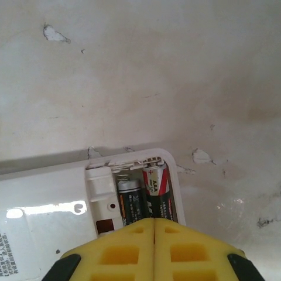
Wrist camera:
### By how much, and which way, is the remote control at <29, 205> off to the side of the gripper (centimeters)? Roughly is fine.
5 cm to the left

